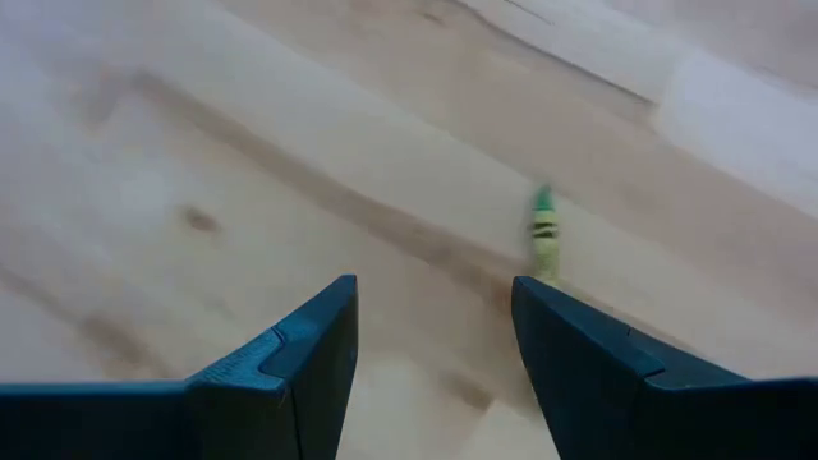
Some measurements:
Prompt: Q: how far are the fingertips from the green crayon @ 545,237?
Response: 3.6 inches.

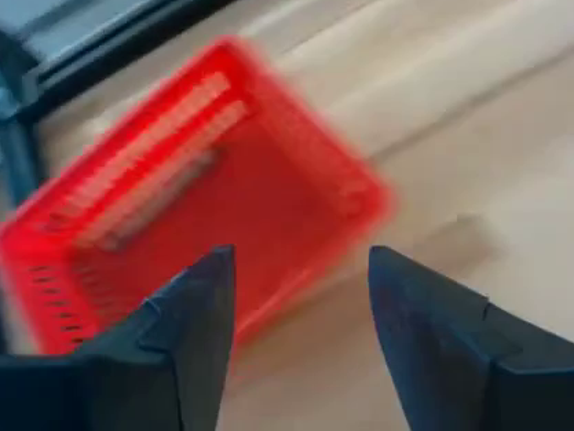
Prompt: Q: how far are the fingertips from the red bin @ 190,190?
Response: 6.0 inches.

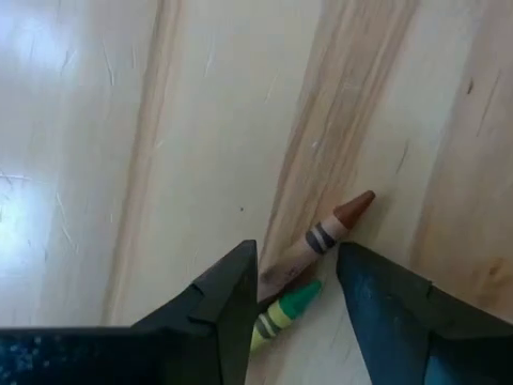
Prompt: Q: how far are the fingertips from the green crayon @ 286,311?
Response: 0.7 inches.

